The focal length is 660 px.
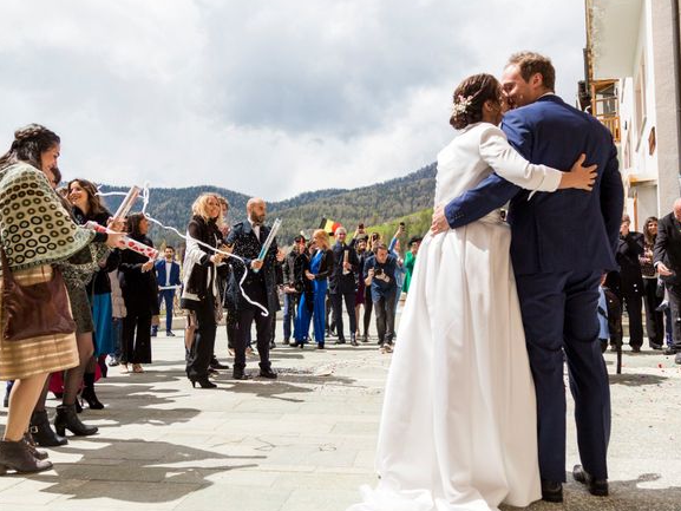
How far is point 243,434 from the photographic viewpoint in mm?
4589

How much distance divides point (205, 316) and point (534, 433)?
4.57 meters

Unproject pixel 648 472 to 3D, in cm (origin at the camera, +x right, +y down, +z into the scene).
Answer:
(165, 116, 352)

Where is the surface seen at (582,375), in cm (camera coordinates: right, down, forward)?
(118, 59, 322)

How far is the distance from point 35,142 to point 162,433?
7.12 feet

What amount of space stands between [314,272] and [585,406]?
9.35 m

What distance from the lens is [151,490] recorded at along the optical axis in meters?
3.28

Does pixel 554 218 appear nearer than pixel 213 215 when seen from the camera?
Yes

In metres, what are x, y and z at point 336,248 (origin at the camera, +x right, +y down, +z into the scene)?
(-0.07, -0.14, 13.24)

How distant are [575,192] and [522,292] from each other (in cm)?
54

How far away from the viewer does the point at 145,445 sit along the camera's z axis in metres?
4.33

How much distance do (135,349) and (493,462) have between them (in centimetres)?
643

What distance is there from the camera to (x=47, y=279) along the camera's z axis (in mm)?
3752

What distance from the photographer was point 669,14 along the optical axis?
12974mm

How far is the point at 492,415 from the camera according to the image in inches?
117

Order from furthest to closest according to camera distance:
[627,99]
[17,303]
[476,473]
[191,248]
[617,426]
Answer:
1. [627,99]
2. [191,248]
3. [617,426]
4. [17,303]
5. [476,473]

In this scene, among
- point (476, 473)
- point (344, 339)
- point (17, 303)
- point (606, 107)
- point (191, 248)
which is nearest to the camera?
point (476, 473)

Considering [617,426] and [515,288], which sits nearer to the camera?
[515,288]

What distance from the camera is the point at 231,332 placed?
31.1 feet

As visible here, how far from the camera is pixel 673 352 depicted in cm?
928

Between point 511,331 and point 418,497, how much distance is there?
2.86ft

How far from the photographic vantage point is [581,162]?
3135 millimetres

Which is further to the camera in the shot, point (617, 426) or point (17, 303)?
point (617, 426)
